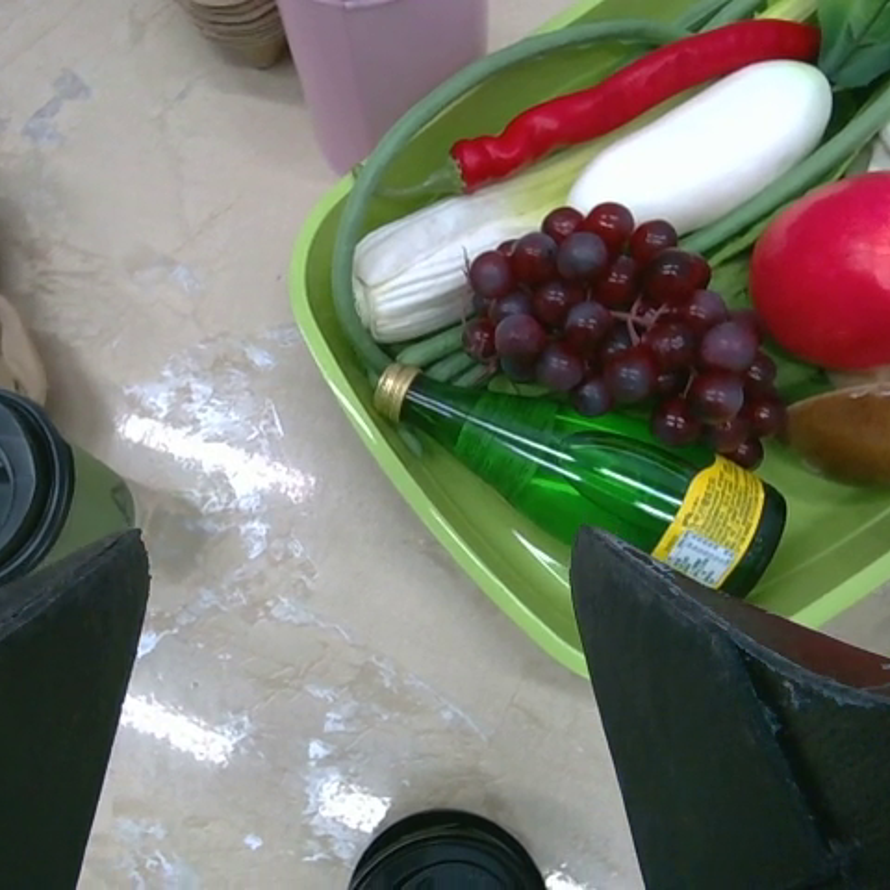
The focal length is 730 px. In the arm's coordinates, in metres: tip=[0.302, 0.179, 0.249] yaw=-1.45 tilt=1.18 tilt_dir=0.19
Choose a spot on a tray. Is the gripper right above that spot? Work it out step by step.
Tray: at (850, 536)
Spot straight below the gripper: (431, 627)
Error right in the image ≈ 0.187 m
Error up in the image ≈ 0.034 m
Image right, in the arm's axes = (cos(yaw), sin(yaw)) = (cos(-1.45), sin(-1.45)) = (0.121, -0.993)
Image up, in the arm's axes = (-sin(yaw), cos(yaw)) = (0.993, 0.121)
Move = error right · image right + error up · image up = 0.187 · (0.121, -0.993) + 0.034 · (0.993, 0.121) = (0.056, -0.182) m
Goal = tip + move = (0.302, 0.179) + (0.056, -0.182) = (0.358, -0.003) m
Distance to move = √(0.056² + (-0.182)²) = 0.190 m
Lined up (within 0.02 m)? 0.190 ≥ 0.02, so no
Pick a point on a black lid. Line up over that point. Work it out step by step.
Black lid: at (436, 848)
Spot straight below the gripper: (431, 627)
Error right in the image ≈ 0.003 m
Error up in the image ≈ -0.093 m
Image right, in the arm's axes = (cos(yaw), sin(yaw)) = (cos(-1.45), sin(-1.45)) = (0.121, -0.993)
Image up, in the arm's axes = (-sin(yaw), cos(yaw)) = (0.993, 0.121)
Move = error right · image right + error up · image up = 0.003 · (0.121, -0.993) + (-0.093) · (0.993, 0.121) = (-0.092, -0.014) m
Goal = tip + move = (0.302, 0.179) + (-0.092, -0.014) = (0.210, 0.165) m
Distance to move = √((-0.092)² + (-0.014)²) = 0.093 m
Lined up already (within 0.02 m)? 0.093 ≥ 0.02, so no
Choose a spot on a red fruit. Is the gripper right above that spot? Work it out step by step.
Red fruit: at (850, 264)
Spot straight below the gripper: (431, 627)
Error right in the image ≈ 0.169 m
Error up in the image ≈ 0.125 m
Image right, in the arm's axes = (cos(yaw), sin(yaw)) = (cos(-1.45), sin(-1.45)) = (0.121, -0.993)
Image up, in the arm's axes = (-sin(yaw), cos(yaw)) = (0.993, 0.121)
Move = error right · image right + error up · image up = 0.169 · (0.121, -0.993) + 0.125 · (0.993, 0.121) = (0.145, -0.153) m
Goal = tip + move = (0.302, 0.179) + (0.145, -0.153) = (0.447, 0.026) m
Distance to move = √(0.145² + (-0.153)²) = 0.211 m
Lined up (within 0.02 m)? 0.211 ≥ 0.02, so no
